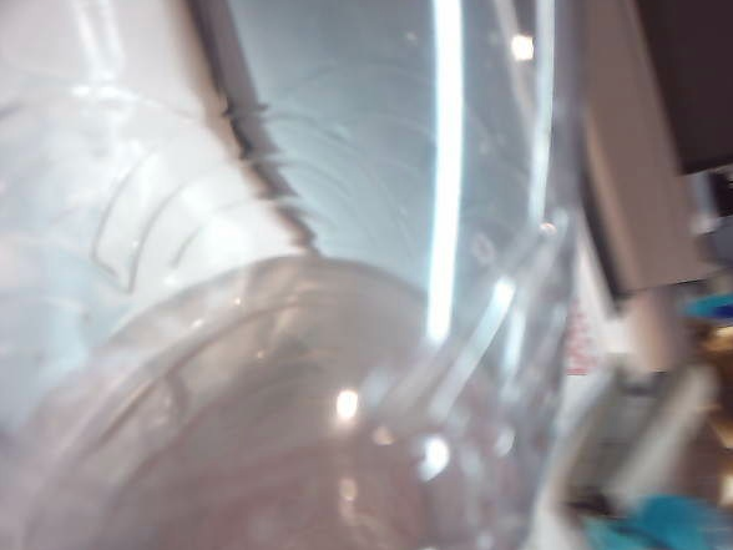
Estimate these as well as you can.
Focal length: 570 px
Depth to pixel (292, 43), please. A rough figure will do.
10 in

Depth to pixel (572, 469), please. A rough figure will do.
14 in

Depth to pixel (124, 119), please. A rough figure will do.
8 in

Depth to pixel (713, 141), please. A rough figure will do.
19 in

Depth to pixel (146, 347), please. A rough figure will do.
8 in

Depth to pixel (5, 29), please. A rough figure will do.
7 in

